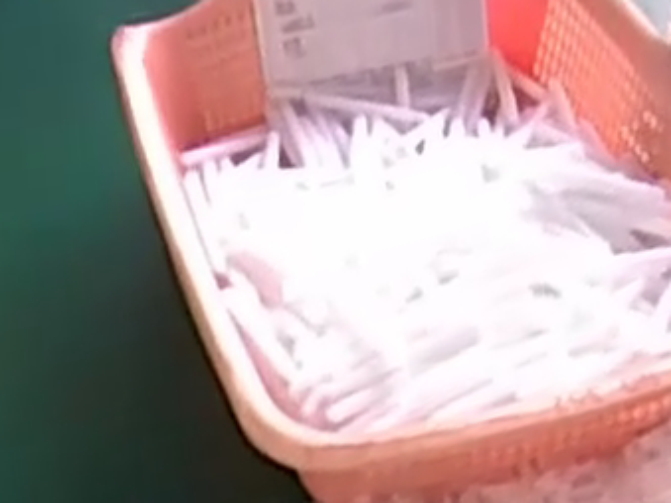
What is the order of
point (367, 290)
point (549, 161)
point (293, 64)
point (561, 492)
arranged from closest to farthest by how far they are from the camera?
point (561, 492) < point (367, 290) < point (549, 161) < point (293, 64)

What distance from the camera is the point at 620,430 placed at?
19.51 inches

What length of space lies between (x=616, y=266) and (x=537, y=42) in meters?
0.169

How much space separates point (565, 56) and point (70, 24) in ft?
0.970

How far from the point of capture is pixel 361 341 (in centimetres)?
51.3

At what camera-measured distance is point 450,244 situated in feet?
1.815

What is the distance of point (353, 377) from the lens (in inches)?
19.69

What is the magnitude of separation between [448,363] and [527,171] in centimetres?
13.3

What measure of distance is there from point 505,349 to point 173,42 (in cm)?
23.4

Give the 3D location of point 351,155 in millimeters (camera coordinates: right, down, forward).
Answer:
(7, -42, 630)

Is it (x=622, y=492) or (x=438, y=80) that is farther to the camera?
(x=438, y=80)

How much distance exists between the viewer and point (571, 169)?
58.8 cm

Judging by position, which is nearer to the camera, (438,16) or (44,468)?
(44,468)

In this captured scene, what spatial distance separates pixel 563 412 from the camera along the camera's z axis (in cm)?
45.4

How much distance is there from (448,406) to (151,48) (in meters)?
0.245

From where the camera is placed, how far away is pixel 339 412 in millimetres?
490

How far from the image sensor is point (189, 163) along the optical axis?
2.092 ft

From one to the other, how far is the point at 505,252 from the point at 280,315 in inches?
3.50

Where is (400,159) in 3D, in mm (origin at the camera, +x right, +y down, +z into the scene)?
(29, -40, 625)

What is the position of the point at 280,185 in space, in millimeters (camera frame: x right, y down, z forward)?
(-24, -28, 615)

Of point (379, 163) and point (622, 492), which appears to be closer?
point (622, 492)

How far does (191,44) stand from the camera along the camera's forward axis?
0.648m

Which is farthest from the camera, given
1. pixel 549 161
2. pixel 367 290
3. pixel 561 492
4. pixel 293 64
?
pixel 293 64
